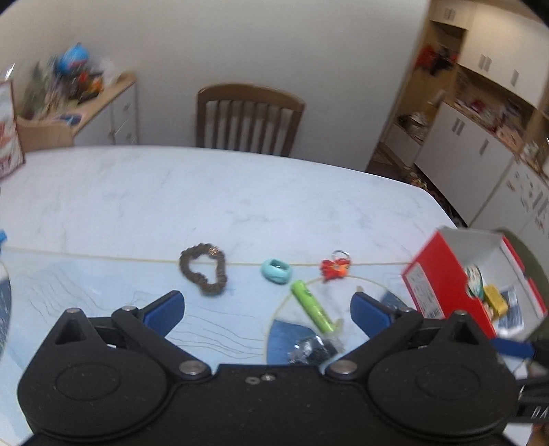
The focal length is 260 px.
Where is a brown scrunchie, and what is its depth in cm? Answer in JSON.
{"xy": [212, 251], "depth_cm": 33.5}
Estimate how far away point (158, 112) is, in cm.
101.1
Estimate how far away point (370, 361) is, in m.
0.060
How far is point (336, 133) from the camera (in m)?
1.253
